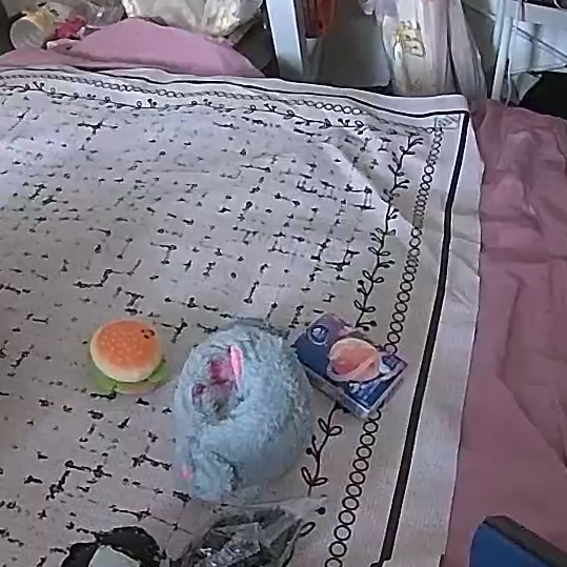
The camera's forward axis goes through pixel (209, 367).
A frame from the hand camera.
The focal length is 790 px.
(1) Along the camera axes (x right, y down, z forward), how far is the round blue plush from the camera in each direction? Give signed values in inches.
Solution: (0.6, 2.2, 17.3)
(2) Tell me the coordinates of the small blue packet in the camera's frame of reference, where the axes are x right, y down, z forward, in inches.
Solution: (3.5, 0.9, 20.7)
